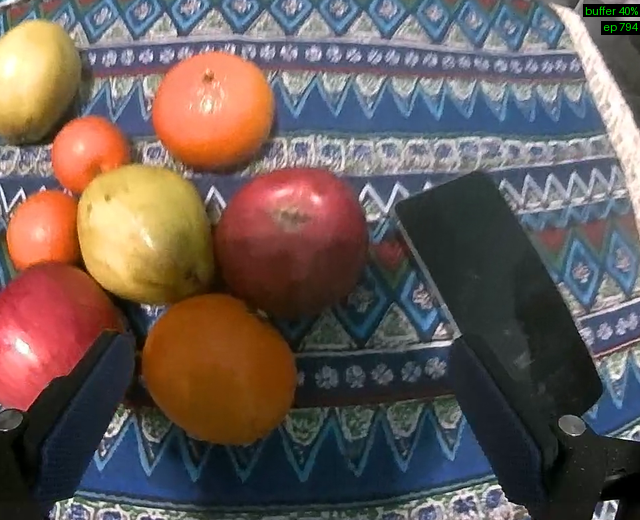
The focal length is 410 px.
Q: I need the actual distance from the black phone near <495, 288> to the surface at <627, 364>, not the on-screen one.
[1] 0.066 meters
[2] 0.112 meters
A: [2]
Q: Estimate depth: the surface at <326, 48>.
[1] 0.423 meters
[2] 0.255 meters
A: [2]
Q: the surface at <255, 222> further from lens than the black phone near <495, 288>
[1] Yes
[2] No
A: [2]
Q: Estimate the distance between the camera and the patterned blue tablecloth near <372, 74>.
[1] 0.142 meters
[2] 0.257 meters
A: [2]
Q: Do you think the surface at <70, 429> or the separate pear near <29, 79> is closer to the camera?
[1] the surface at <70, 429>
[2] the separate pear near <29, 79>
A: [1]
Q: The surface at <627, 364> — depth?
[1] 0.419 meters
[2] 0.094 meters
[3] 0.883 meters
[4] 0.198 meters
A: [4]
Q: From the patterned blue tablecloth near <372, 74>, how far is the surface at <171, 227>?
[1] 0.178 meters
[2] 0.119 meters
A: [1]
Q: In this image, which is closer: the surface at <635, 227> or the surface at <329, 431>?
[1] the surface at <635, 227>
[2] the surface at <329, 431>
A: [2]
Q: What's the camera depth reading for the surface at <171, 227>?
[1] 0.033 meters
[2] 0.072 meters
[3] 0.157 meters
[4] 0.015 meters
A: [3]
